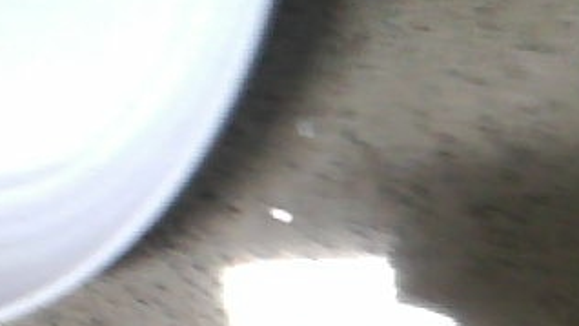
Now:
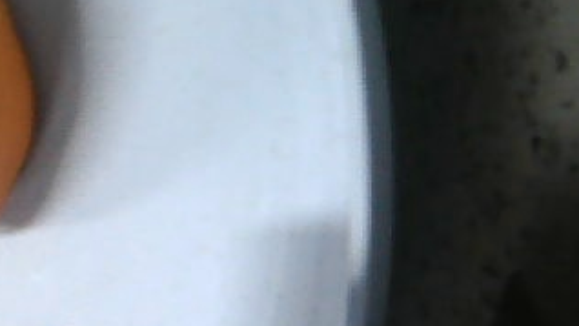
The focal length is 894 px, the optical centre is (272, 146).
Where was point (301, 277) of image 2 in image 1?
out of view
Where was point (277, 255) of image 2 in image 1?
out of view
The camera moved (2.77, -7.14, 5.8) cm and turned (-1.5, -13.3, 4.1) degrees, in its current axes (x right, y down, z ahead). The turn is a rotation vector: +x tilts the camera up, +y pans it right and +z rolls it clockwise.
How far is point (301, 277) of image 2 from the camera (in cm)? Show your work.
Same point in image 1: out of view, so can't triangulate
Depth ~ 13.9 cm
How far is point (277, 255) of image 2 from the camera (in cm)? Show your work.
Same point in image 1: out of view, so can't triangulate
Depth ~ 14.4 cm
